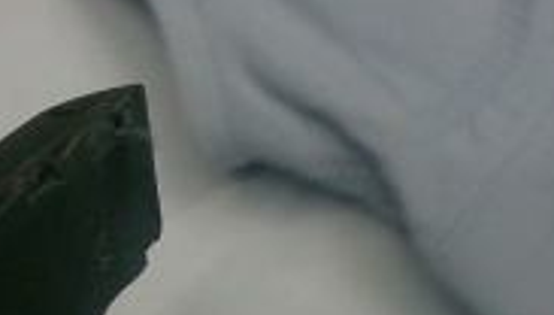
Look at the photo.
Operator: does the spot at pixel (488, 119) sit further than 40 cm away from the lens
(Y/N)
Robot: N
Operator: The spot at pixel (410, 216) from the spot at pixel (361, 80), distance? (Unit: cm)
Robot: 5.0 cm
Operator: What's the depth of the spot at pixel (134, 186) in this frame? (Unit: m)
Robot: 0.087 m
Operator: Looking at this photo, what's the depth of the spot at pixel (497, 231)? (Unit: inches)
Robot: 6.8 in
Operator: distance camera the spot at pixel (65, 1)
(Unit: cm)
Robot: 30.9 cm
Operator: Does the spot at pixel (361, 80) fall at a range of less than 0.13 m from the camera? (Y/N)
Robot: N
